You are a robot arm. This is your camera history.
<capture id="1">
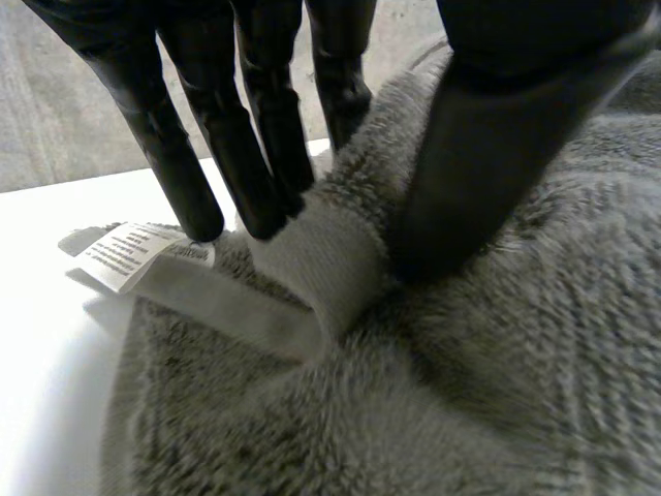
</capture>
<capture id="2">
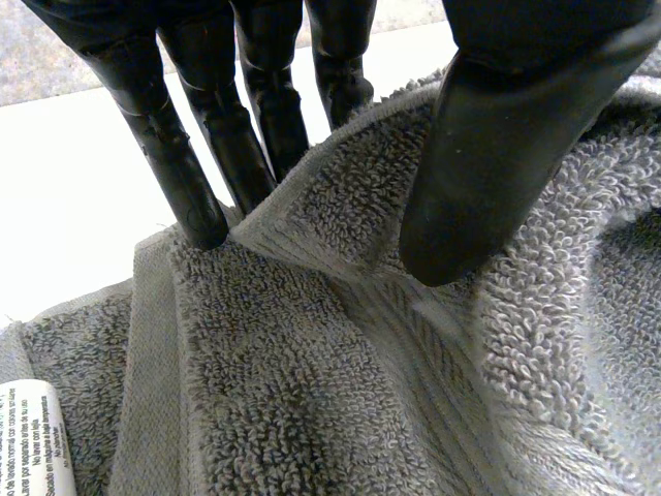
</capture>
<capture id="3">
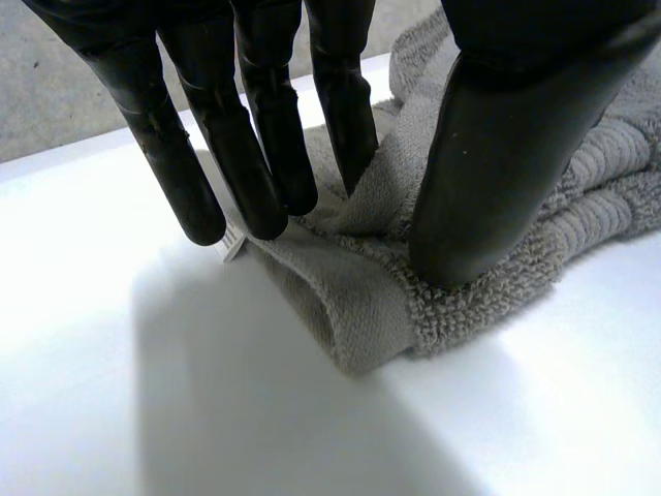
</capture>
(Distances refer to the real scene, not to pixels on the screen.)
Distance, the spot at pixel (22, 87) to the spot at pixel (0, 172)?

4.5 inches.

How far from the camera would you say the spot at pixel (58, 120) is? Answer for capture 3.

21.1 inches.

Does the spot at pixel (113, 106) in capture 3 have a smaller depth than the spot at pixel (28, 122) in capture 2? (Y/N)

N.

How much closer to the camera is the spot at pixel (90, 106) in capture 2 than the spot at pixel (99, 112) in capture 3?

3.2 inches.

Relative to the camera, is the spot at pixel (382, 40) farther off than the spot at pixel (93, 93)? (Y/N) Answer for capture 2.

Y.

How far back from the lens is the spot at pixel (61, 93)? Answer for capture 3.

20.8 inches.

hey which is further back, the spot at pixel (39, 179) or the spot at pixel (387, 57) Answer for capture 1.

The spot at pixel (387, 57).

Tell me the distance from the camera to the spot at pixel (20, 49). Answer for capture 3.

19.5 inches.

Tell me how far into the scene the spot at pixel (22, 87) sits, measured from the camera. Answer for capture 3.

20.0 inches.

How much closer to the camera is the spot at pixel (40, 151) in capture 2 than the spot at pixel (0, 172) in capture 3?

4.4 inches.

